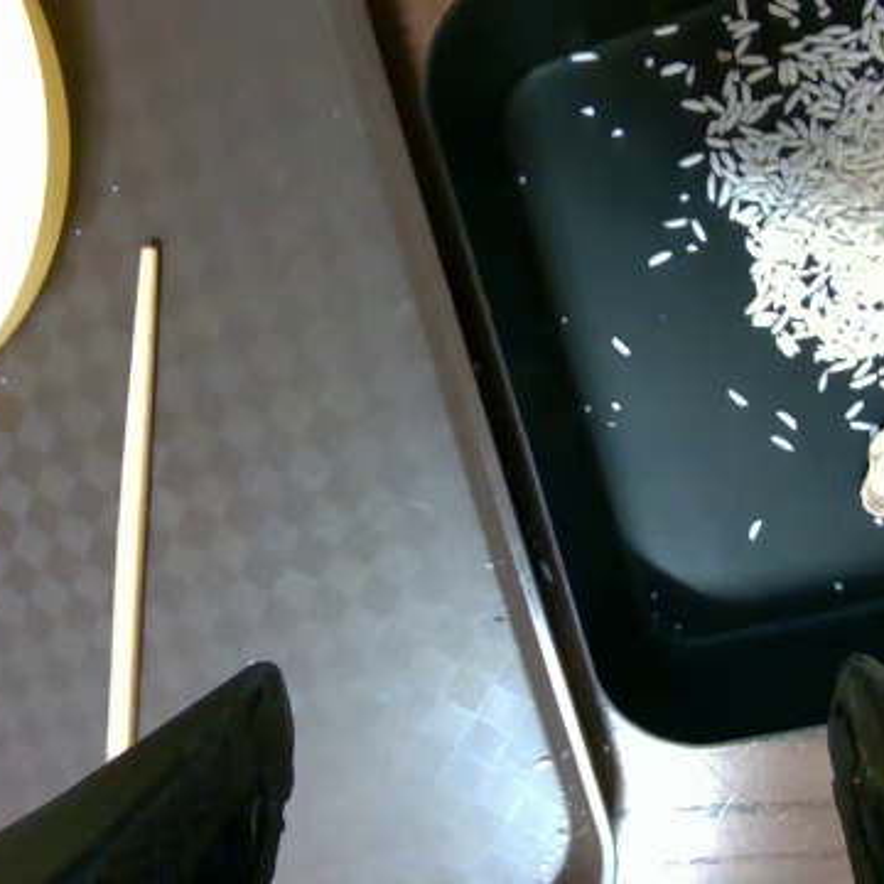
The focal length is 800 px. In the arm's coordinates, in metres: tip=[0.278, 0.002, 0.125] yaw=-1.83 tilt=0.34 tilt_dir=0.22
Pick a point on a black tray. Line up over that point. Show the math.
Black tray: at (725, 617)
Spot straight below the gripper: (624, 502)
Gap right in the picture ≈ 0.029 m
Gap up in the picture ≈ -0.033 m
Picture right, in the arm's axes = (cos(yaw), sin(yaw)) = (cos(-1.83), sin(-1.83)) = (-0.256, -0.967)
Picture up, in the arm's axes = (-sin(yaw), cos(yaw)) = (0.967, -0.256)
Move = gap right · picture right + gap up · picture up = 0.029 · (-0.256, -0.967) + (-0.033) · (0.967, -0.256) = (-0.039, -0.020) m
New position = tip + move = (0.278, 0.002) + (-0.039, -0.020) = (0.239, -0.018) m
Length of the move = √((-0.039)² + (-0.020)²) = 0.044 m
Already lined up (within 0.02 m)? 0.044 ≥ 0.02, so no
